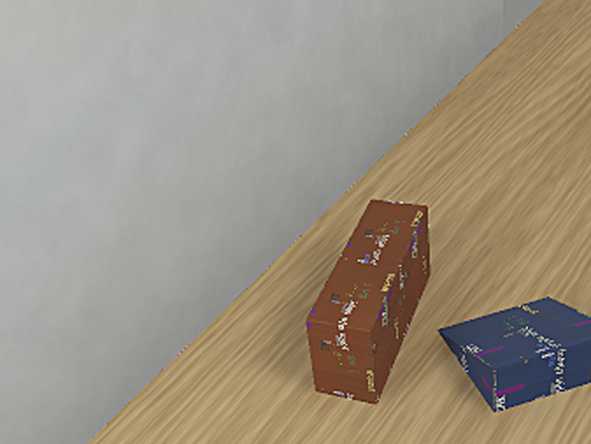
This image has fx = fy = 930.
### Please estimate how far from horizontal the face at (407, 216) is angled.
Approx. 0 deg.

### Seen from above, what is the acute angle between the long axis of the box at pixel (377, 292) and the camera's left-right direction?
Approx. 69 deg.

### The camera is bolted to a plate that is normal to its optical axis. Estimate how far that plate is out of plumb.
Approx. 35 deg.

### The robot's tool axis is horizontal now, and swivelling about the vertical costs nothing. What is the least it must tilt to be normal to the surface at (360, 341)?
Approx. 0 deg.

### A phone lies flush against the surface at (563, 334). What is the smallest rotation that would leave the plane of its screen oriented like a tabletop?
Approx. 24 deg.

